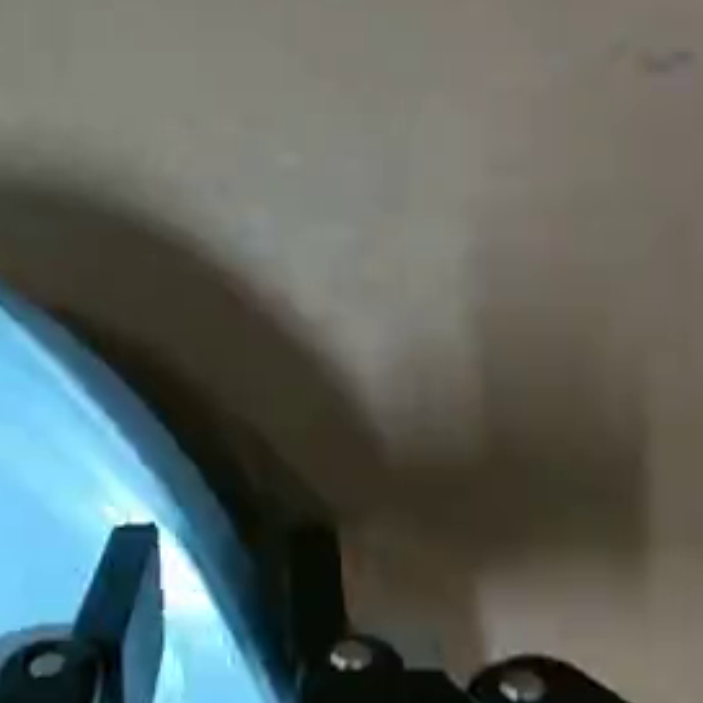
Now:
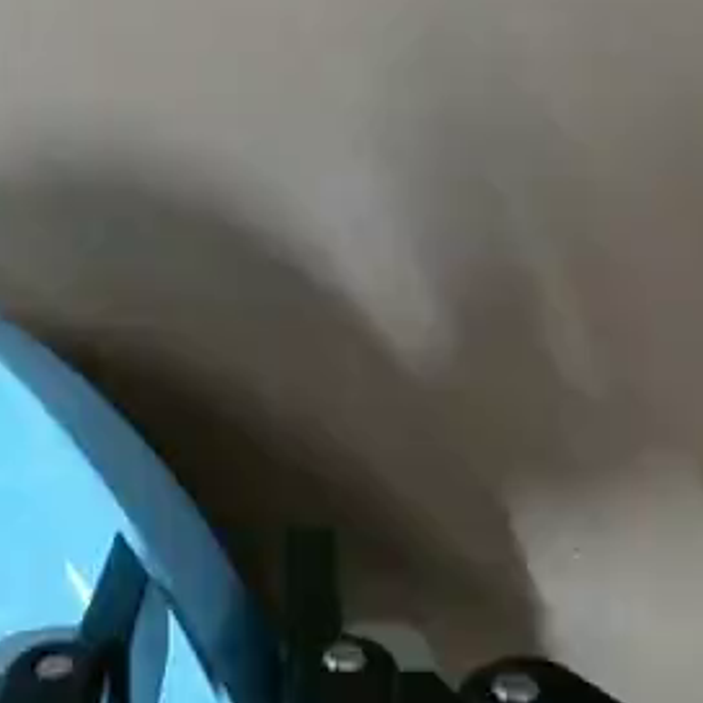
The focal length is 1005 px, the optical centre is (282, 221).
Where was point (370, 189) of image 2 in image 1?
out of view
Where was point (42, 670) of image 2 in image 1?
on the gripper
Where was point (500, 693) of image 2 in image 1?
on the gripper
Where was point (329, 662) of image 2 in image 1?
on the gripper
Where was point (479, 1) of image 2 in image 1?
out of view
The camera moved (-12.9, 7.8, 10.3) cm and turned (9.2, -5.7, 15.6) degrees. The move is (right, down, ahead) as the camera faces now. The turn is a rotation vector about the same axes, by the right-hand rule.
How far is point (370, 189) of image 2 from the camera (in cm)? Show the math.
In image 1: out of view, so can't triangulate
Depth ≈ 15.3 cm
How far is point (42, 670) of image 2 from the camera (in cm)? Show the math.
In image 1: it moves with the camera, so can't triangulate
Depth ≈ 10.7 cm
